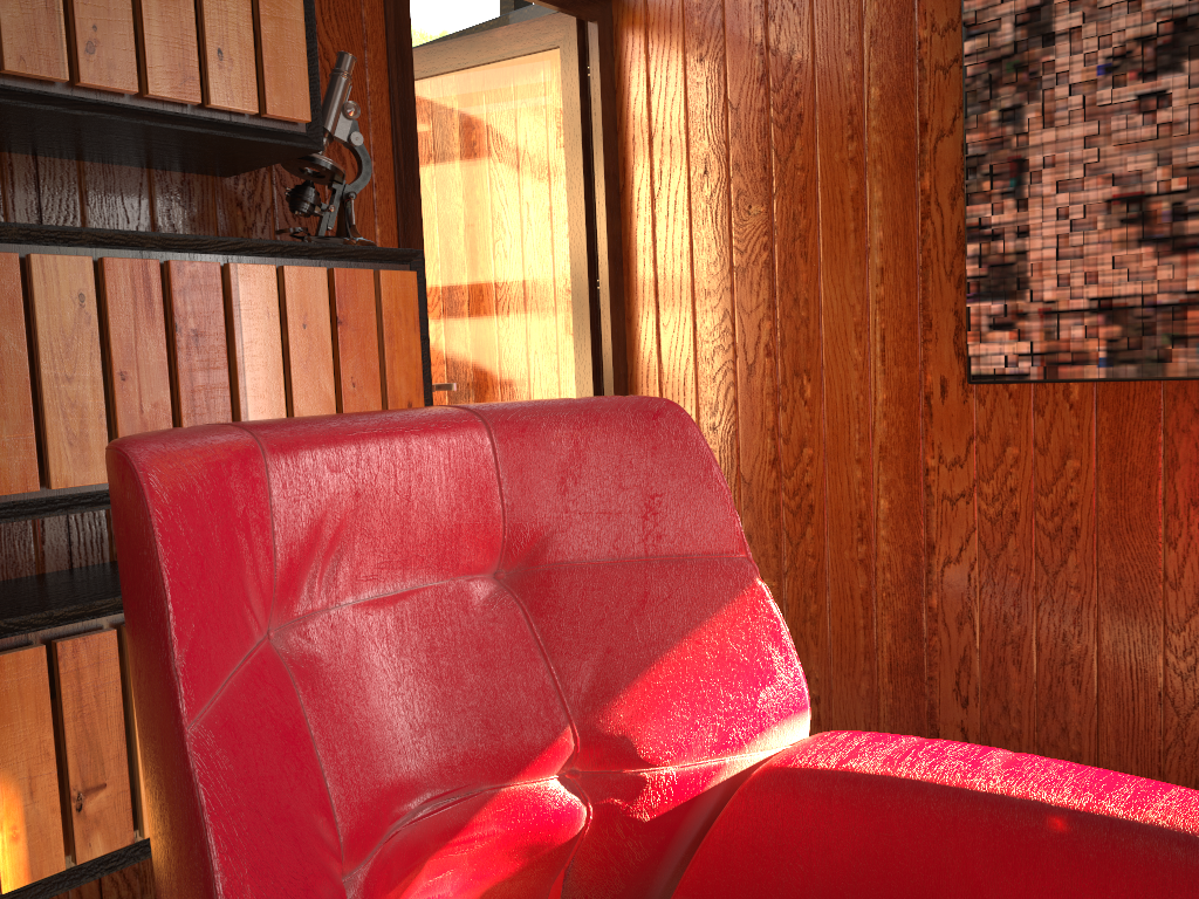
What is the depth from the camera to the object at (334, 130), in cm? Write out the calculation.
Edge pixels: (339, 51), (329, 240)
Real span across the view ≈ 33.4 cm
Span in pixels = √((339 − 329)² + (240 − 51)²) = 189 px
Focal length ≈ 1040 px
Depth = focal length × real span / span in pixels = 1040 × 33.4 / 189 = 183.8 cm
